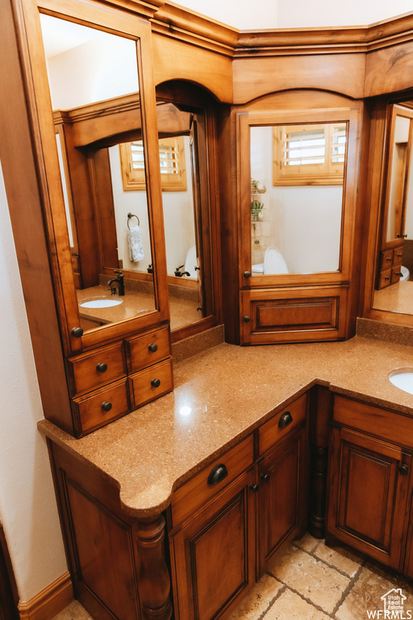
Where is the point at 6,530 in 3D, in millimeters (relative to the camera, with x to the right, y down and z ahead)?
(-749, 824, 1496)

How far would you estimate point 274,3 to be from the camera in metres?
2.19

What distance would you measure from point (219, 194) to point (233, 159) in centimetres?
18

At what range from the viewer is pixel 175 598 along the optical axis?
1.26m

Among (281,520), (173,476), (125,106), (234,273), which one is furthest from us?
(234,273)

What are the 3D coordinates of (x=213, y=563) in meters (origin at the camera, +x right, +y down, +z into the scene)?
(0.02, 0.88, 1.39)

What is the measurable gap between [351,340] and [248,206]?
90 centimetres

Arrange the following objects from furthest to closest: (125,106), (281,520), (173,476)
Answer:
(281,520) → (125,106) → (173,476)

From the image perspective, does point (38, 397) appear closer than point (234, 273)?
Yes

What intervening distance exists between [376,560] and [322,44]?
233 cm

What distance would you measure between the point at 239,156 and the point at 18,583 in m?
2.04

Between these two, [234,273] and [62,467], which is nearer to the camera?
[62,467]

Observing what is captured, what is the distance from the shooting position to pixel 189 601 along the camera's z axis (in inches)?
52.0

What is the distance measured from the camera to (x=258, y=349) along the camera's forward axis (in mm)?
2068

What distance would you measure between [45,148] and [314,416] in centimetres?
149

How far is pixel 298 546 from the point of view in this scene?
6.39ft

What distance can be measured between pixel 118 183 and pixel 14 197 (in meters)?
0.37

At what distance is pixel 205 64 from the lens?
169 centimetres

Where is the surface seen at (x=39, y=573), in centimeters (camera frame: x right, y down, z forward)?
(-67, 106, 161)

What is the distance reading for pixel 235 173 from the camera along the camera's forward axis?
1930mm

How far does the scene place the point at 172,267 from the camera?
75.9 inches

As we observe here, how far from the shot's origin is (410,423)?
151cm

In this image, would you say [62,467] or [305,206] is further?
[305,206]
